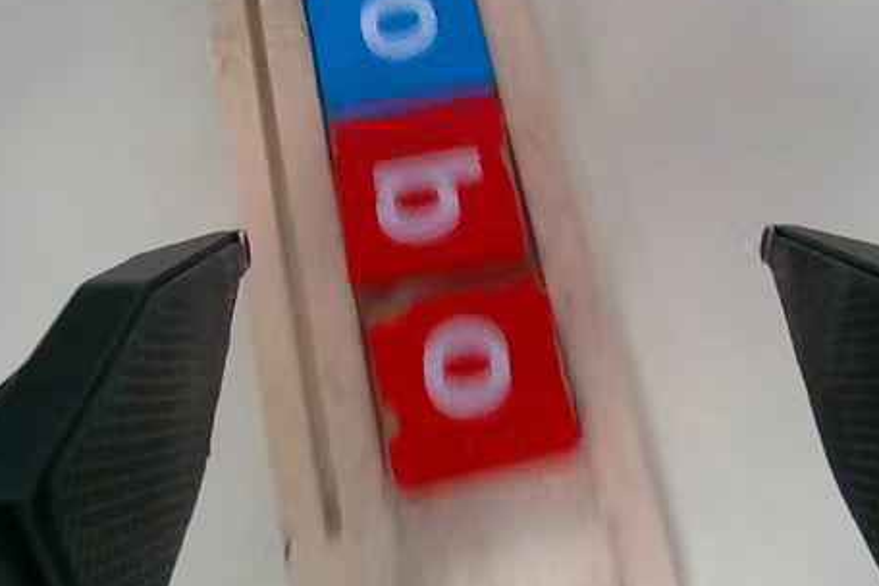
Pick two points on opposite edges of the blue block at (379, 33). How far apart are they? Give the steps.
Real size ≈ 3.1 cm
Edges: (315, 47), (477, 13)
Apparent size = √((477 - 315)² + (47 - 13)²) = 166 px
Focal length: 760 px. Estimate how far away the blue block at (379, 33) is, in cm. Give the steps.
Depth = focal length × real size / apparent size = 760 × 3.1 / 166 = 14.2 cm
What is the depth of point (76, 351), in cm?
6.6
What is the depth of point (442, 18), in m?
0.140
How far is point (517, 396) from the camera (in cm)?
12.0
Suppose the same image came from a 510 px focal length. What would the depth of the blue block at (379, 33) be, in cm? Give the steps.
Depth = focal length × real size / apparent size = 510 × 3.1 / 166 = 9.5 cm
